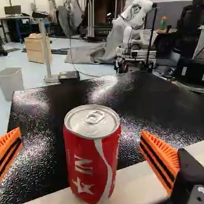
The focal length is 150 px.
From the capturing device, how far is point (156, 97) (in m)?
0.411

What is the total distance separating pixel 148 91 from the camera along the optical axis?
1.451 feet

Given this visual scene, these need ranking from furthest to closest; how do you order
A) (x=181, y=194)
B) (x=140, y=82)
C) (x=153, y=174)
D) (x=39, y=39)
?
(x=39, y=39) → (x=140, y=82) → (x=153, y=174) → (x=181, y=194)

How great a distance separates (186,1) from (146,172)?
3.539 meters

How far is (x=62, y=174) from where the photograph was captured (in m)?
0.220

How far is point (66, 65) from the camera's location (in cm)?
332.4

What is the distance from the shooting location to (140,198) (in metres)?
0.192

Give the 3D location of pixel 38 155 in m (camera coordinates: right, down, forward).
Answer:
(-0.108, 0.090, 0.244)

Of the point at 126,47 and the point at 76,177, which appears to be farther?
the point at 126,47

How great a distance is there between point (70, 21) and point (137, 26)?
5.928 metres

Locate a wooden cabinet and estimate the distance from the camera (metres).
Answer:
[36, 50], 3.319 metres

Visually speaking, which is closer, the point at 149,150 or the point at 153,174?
the point at 149,150

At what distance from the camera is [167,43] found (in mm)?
2963

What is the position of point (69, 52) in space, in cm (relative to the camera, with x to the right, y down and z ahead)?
(-90.6, -138.1, 410.8)

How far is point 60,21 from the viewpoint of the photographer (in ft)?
22.827

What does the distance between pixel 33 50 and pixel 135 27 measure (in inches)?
91.14

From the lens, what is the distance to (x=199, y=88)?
1.439 metres

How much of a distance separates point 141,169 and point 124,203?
5.5cm
